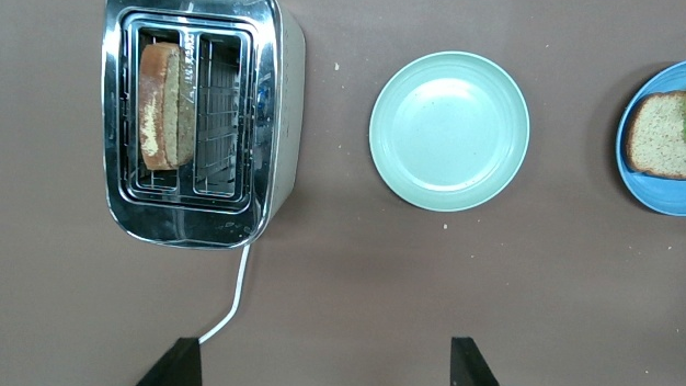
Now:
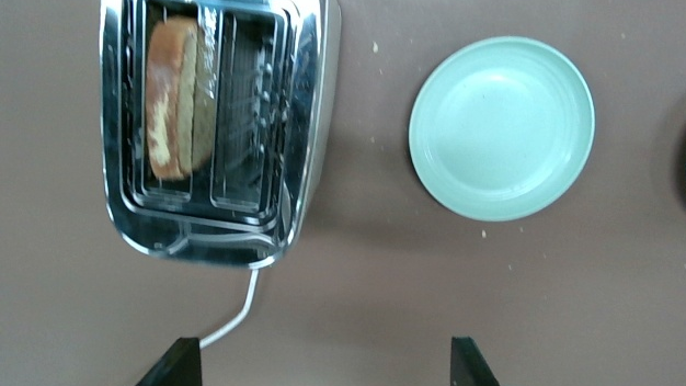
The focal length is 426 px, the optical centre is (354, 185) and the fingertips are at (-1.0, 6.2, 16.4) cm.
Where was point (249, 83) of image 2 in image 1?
[227, 99]
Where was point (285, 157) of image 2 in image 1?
[253, 150]
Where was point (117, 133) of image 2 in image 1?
[116, 137]
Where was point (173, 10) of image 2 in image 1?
[161, 37]
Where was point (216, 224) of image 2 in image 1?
[198, 209]
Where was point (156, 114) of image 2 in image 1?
[146, 114]
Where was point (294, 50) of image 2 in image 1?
[256, 63]
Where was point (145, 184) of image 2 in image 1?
[139, 181]
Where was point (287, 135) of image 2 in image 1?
[254, 132]
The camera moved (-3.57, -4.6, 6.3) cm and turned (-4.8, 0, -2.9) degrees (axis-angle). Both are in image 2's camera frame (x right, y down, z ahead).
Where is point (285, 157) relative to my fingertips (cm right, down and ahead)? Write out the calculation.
In image 1: (253, 150)
Lens distortion: small
With the camera's turn undone = (253, 150) rotated by (4.8, 0, 2.9) degrees = (255, 109)
Parallax in y = 109 - 157 = -48 px
Pixels from centre = 109 - 185 = -76 px
Depth = (focal length × move down - pixels from centre × move ahead) / parallax = (426 × (-4.6) - (-76) × 6.3) / (-48) = (-1959.6 - (-478.8)) / (-48) = -1480.8 / (-48) = 30.8 cm
Right of the camera = (x - centre x) × depth / focal length = (285 - 354) × 30.8 / 426 = -5.0 cm
Down from the camera = (y - centre y) × depth / focal length = (157 - 185) × 30.8 / 426 = -2.0 cm
From the fingertips = (right, down, depth) - fingertips = (-5.0, -2.0, 30.8) - (-1.0, 6.2, 16.4) = (-4.0, -8.2, 14.4) cm
Is that point where the fingertips would close? no
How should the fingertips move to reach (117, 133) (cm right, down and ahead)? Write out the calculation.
In image 1: (116, 137)
Lens distortion: small
With the camera's turn undone = (116, 137) rotated by (4.8, 0, 2.9) degrees = (116, 88)
Parallax in y = 88 - 133 = -45 px
Pixels from centre = 88 - 185 = -97 px
Depth = (focal length × move down - pixels from centre × move ahead) / parallax = (426 × (-4.6) - (-97) × 6.3) / (-45) = (-1959.6 - (-611.1)) / (-45) = -1348.5 / (-45) = 30.0 cm
Right of the camera = (x - centre x) × depth / focal length = (117 - 354) × 30.0 / 426 = -16.7 cm
Down from the camera = (y - centre y) × depth / focal length = (133 - 185) × 30.0 / 426 = -3.7 cm
From the fingertips = (right, down, depth) - fingertips = (-16.7, -3.7, 30.0) - (-1.0, 6.2, 16.4) = (-15.7, -9.9, 13.6) cm
Is that point where the fingertips would close? no
